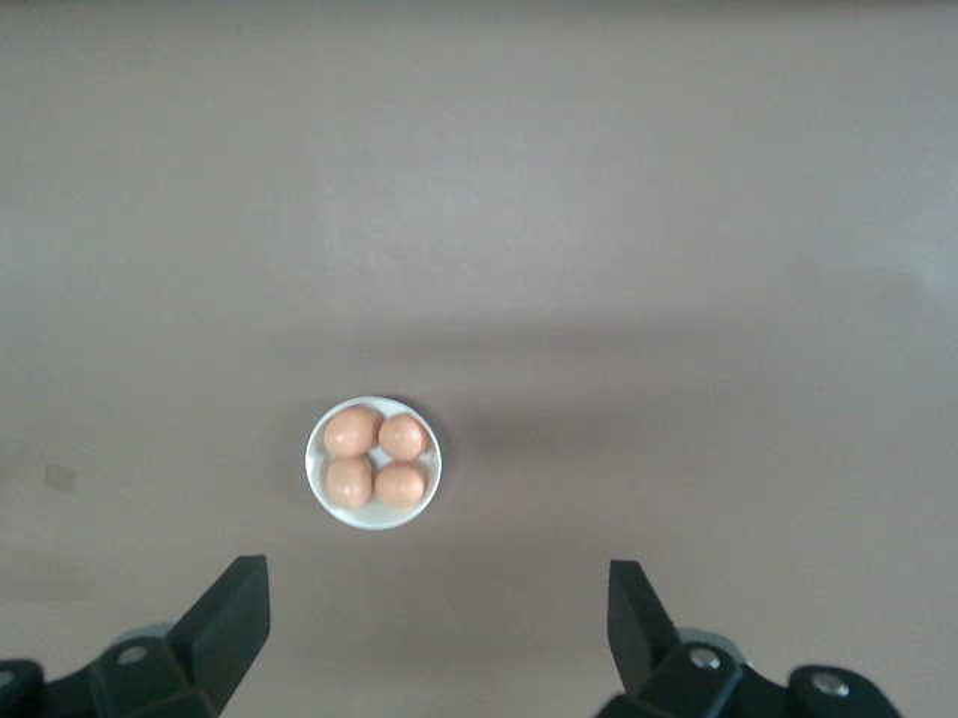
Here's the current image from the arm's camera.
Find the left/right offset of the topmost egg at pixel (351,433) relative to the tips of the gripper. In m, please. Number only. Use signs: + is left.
0.100

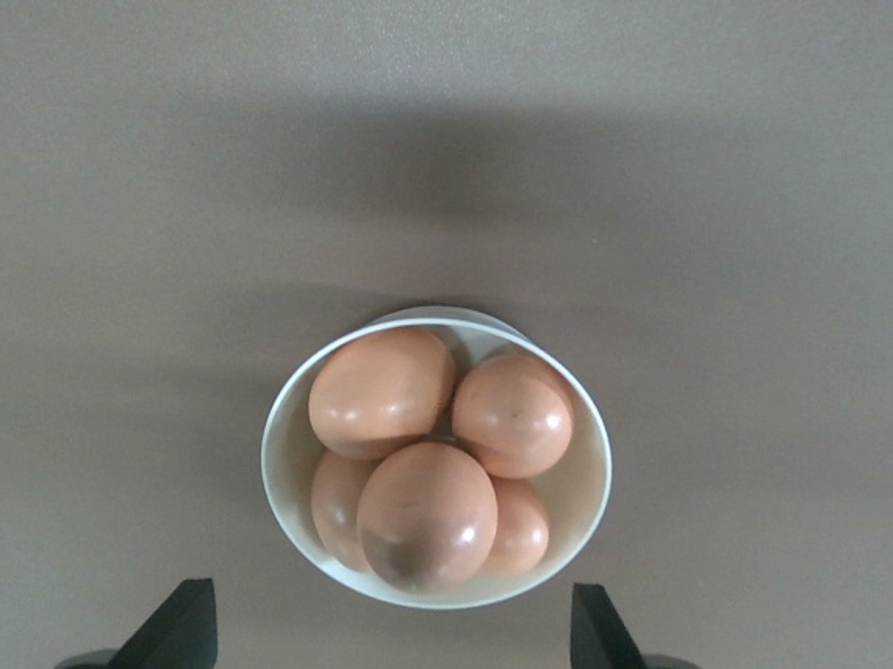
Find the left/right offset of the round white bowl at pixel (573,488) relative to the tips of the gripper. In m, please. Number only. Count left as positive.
-0.060

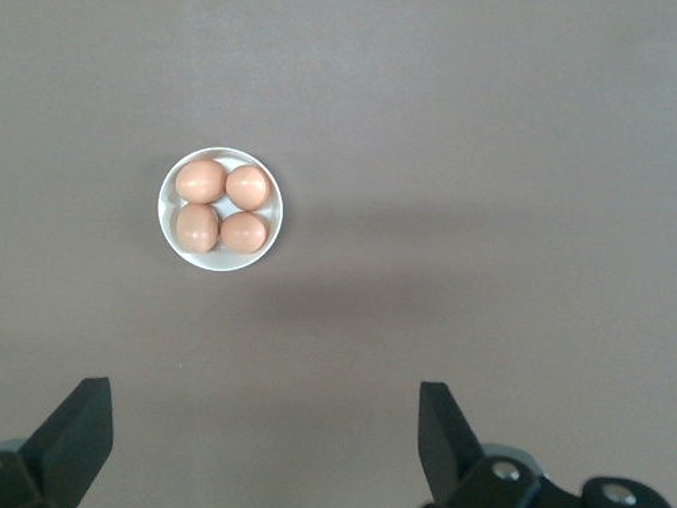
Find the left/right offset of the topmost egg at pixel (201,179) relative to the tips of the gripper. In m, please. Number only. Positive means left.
0.084

